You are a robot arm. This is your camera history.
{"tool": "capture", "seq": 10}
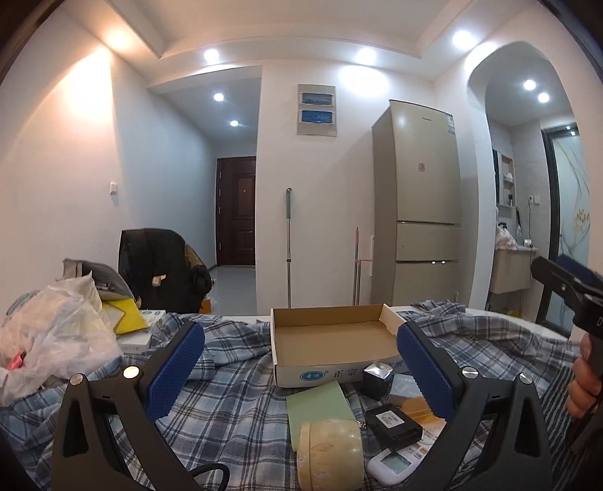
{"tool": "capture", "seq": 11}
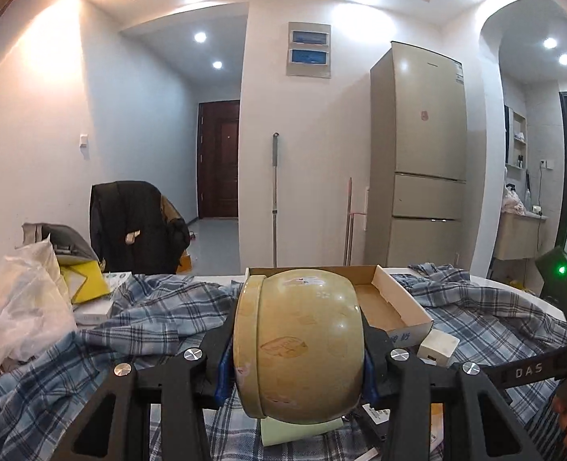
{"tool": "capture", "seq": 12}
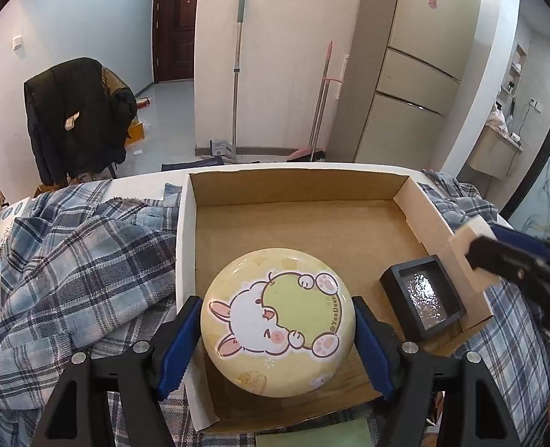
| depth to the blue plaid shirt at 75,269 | 5.3 in. |
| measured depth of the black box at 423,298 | 6.7 in. |
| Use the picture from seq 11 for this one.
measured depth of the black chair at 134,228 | 49.6 in. |
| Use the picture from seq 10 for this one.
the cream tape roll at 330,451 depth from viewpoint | 4.5 in. |
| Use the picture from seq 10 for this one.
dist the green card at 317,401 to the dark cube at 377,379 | 3.0 in. |
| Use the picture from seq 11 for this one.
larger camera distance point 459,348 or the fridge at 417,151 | The fridge at 417,151. |
